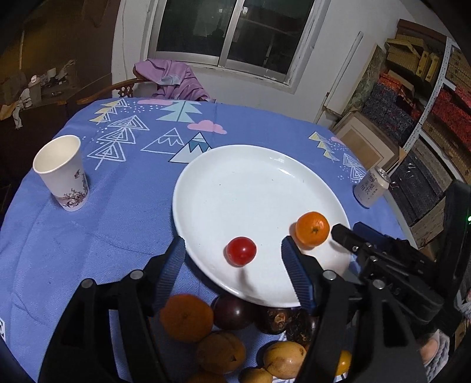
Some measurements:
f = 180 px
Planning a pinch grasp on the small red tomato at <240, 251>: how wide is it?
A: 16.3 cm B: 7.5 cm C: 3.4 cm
C

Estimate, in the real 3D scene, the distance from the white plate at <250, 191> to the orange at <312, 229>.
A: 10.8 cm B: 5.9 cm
A

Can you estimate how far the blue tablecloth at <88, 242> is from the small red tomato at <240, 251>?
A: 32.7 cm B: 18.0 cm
B

